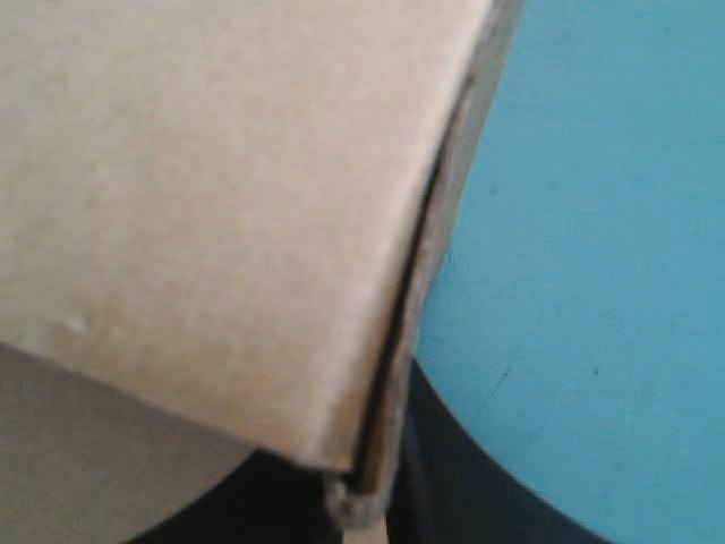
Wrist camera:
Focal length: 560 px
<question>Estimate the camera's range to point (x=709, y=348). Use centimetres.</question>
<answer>approx. 23.6 centimetres</answer>
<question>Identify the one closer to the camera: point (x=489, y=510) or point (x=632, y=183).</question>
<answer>point (x=489, y=510)</answer>
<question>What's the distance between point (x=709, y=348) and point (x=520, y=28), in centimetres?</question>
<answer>approx. 17.1 centimetres</answer>
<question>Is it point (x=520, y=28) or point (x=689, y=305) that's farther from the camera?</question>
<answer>point (x=520, y=28)</answer>
